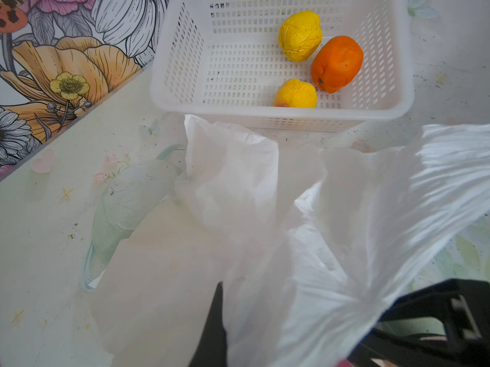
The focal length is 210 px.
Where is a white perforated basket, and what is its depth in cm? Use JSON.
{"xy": [221, 64], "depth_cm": 42.7}
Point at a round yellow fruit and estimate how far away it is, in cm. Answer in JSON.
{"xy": [301, 33], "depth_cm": 34.9}
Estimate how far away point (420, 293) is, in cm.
13.1
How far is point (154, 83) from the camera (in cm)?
31.1
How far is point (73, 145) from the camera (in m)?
0.428
